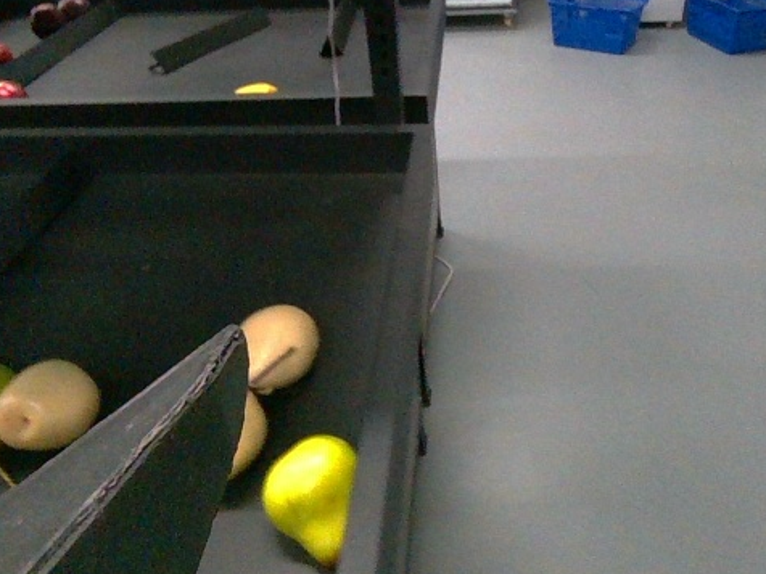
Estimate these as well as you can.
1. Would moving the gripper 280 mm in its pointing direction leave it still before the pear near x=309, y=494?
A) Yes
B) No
B
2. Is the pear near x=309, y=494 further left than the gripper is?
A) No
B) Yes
B
